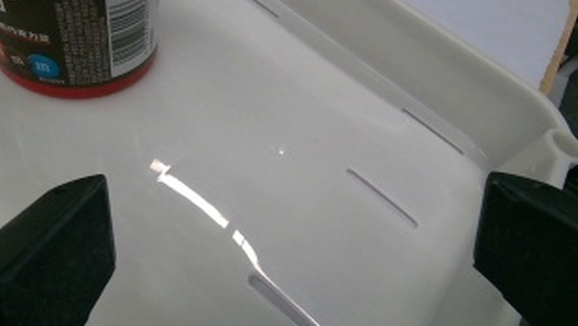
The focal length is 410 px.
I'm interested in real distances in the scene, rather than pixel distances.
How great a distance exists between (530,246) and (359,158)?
0.346 feet

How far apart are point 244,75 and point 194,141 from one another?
46 mm

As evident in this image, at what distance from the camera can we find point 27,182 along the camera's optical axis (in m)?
0.129

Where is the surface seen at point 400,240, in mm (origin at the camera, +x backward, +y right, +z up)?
(-166, 44, -31)

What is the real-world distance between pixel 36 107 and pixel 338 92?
0.132 metres

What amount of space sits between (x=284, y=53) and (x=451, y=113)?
89mm

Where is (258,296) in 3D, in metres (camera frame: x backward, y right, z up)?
(-0.135, -0.010, -0.044)

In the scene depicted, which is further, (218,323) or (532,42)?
(532,42)

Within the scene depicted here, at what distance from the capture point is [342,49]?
22.1 centimetres

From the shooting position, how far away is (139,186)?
0.142 m

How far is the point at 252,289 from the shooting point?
136 millimetres

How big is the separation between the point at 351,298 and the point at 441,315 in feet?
0.112

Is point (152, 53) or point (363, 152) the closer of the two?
point (152, 53)

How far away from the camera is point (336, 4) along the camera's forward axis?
0.211 m

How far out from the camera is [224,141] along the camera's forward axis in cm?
16.5

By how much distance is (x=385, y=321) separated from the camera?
14.6cm

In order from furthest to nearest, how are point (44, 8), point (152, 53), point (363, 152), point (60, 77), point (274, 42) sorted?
point (274, 42)
point (363, 152)
point (152, 53)
point (60, 77)
point (44, 8)

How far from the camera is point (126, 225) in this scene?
5.24 inches

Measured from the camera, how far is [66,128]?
0.145 metres

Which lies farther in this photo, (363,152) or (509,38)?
(509,38)

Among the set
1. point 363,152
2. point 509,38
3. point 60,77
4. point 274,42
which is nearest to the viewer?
point 60,77

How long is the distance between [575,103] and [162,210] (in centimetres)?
196.9

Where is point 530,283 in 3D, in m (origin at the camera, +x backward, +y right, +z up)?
(-0.081, 0.046, -0.023)
